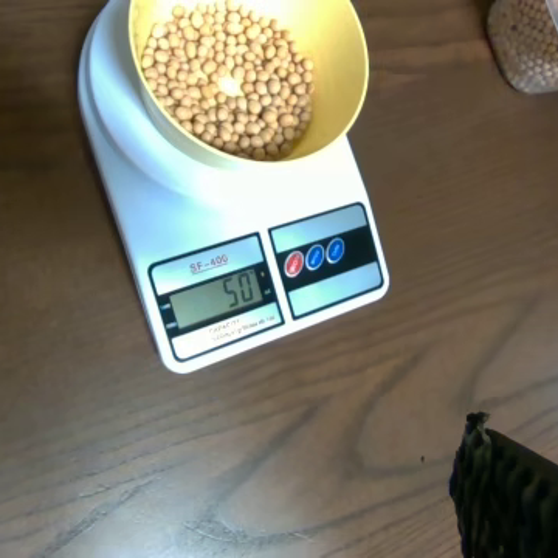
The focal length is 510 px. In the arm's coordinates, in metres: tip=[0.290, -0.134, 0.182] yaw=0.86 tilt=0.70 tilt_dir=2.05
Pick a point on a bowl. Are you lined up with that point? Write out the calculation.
Bowl: at (323, 25)
Where the gripper would land if lowered straight down: (116, 402)
Offset right in the picture ≈ 0.091 m
Offset up in the picture ≈ 0.199 m
Picture right, in the arm's axes = (cos(yaw), sin(yaw)) = (cos(0.86), sin(0.86)) = (0.652, 0.758)
Picture up, in the arm's axes = (-sin(yaw), cos(yaw)) = (-0.758, 0.652)
Move = offset right × picture right + offset up × picture up = 0.091 × (0.652, 0.758) + 0.199 × (-0.758, 0.652) = (-0.092, 0.199) m
Goal = tip + move = (0.290, -0.134) + (-0.092, 0.199) = (0.198, 0.065) m
Distance to move = √((-0.092)² + 0.199²) = 0.219 m
Lined up (within 0.02 m)? 0.219 ≥ 0.02, so no
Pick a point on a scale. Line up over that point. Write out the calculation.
Scale: at (251, 241)
Where the gripper would land if lowered straight down: (116, 402)
Offset right in the picture ≈ 0.068 m
Offset up in the picture ≈ 0.089 m
Picture right, in the arm's axes = (cos(yaw), sin(yaw)) = (cos(0.86), sin(0.86)) = (0.652, 0.758)
Picture up, in the arm's axes = (-sin(yaw), cos(yaw)) = (-0.758, 0.652)
Move = offset right × picture right + offset up × picture up = 0.068 × (0.652, 0.758) + 0.089 × (-0.758, 0.652) = (-0.023, 0.110) m
Goal = tip + move = (0.290, -0.134) + (-0.023, 0.110) = (0.267, -0.024) m
Distance to move = √((-0.023)² + 0.110²) = 0.112 m
Lined up before the move (within 0.02 m)? 0.112 ≥ 0.02, so no
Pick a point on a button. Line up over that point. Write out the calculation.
Button: at (337, 247)
Where the gripper would land if lowered straight down: (116, 402)
Offset right in the picture ≈ 0.124 m
Offset up in the picture ≈ 0.092 m
Picture right, in the arm's axes = (cos(yaw), sin(yaw)) = (cos(0.86), sin(0.86)) = (0.652, 0.758)
Picture up, in the arm's axes = (-sin(yaw), cos(yaw)) = (-0.758, 0.652)
Move = offset right × picture right + offset up × picture up = 0.124 × (0.652, 0.758) + 0.092 × (-0.758, 0.652) = (0.011, 0.154) m
Goal = tip + move = (0.290, -0.134) + (0.011, 0.154) = (0.301, 0.020) m
Distance to move = √(0.011² + 0.154²) = 0.154 m
Lined up before the move (within 0.02 m)? 0.154 ≥ 0.02, so no
